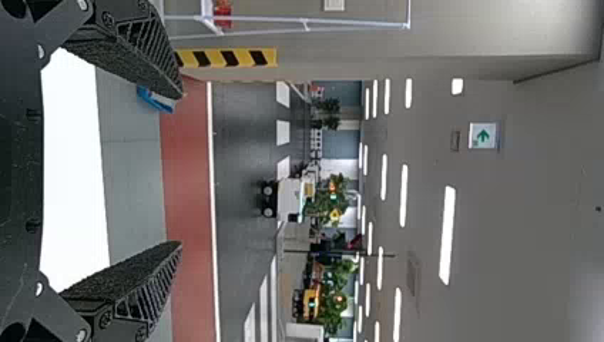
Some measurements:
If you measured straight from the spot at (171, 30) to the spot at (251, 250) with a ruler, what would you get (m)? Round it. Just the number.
3.4
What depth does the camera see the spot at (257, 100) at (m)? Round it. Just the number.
4.9
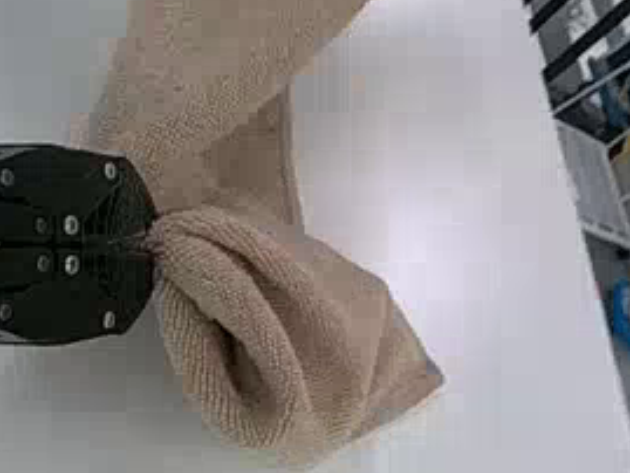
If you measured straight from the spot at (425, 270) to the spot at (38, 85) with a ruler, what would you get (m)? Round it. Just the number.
0.3
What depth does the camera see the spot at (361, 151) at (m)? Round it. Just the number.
0.4
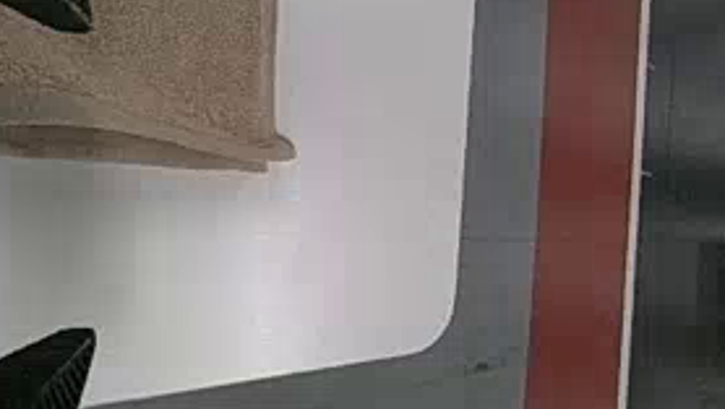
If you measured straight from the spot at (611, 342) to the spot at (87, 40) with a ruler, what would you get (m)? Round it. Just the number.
2.8
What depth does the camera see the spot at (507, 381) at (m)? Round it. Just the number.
2.0
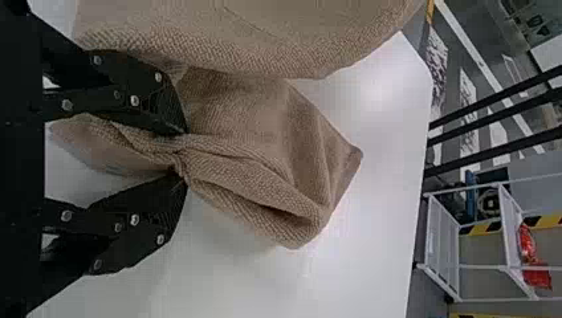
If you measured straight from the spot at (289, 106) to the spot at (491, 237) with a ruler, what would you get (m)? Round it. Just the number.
2.1
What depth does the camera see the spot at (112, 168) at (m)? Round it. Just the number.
0.2
